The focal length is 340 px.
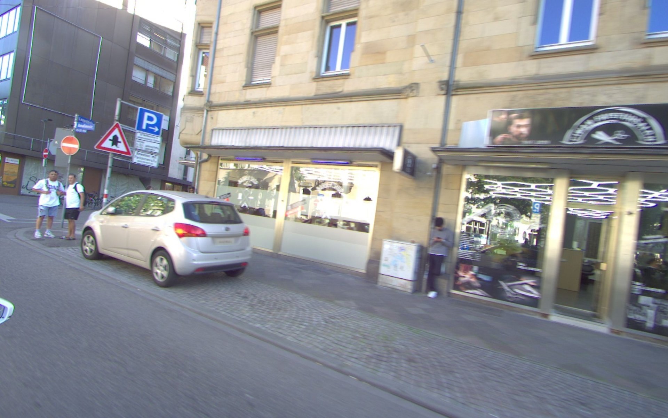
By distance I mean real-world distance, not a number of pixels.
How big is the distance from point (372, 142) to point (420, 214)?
7.04ft

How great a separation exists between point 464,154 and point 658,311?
4099 millimetres

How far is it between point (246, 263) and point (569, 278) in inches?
401

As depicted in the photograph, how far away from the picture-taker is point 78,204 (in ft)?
30.1

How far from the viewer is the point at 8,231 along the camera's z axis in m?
9.51

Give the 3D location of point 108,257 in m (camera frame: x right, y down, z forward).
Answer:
(-5.05, 0.84, 7.62)

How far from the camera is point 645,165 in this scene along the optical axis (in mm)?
5532

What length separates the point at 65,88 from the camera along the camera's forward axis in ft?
81.8

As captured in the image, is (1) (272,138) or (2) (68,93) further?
(2) (68,93)

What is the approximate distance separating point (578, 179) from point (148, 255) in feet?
27.4

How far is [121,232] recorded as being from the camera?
21.5ft

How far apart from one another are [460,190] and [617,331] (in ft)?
12.1

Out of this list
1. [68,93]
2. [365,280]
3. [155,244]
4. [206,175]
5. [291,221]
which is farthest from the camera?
[68,93]

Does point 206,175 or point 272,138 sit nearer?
point 272,138

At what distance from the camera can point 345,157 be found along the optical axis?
8654mm

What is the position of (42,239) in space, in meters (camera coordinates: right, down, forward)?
(-7.47, 0.53, 8.76)

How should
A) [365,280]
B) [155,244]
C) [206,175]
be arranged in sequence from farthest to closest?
1. [206,175]
2. [365,280]
3. [155,244]

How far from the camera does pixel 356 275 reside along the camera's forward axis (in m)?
8.74

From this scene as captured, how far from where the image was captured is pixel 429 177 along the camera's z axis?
7.82 metres

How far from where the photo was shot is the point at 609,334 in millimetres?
6075

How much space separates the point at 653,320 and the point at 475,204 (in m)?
7.11

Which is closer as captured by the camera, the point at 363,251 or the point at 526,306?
the point at 526,306

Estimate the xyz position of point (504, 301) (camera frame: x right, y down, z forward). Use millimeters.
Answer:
(3463, 1635, 7027)
